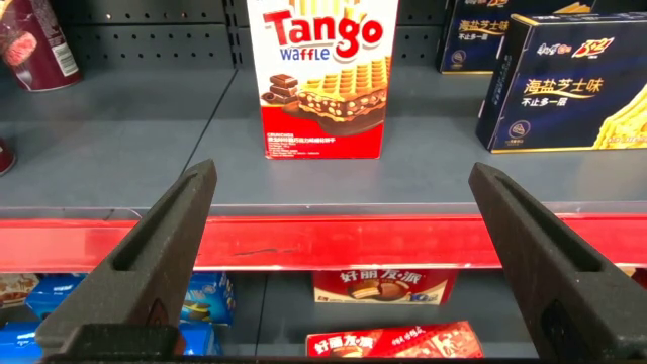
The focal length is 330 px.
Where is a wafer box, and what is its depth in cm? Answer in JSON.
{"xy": [322, 75], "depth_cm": 23.5}
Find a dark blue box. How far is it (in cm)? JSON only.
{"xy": [566, 82], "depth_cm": 24.6}
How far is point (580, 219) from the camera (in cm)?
22.3
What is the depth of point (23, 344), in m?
0.43
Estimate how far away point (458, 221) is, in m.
0.23
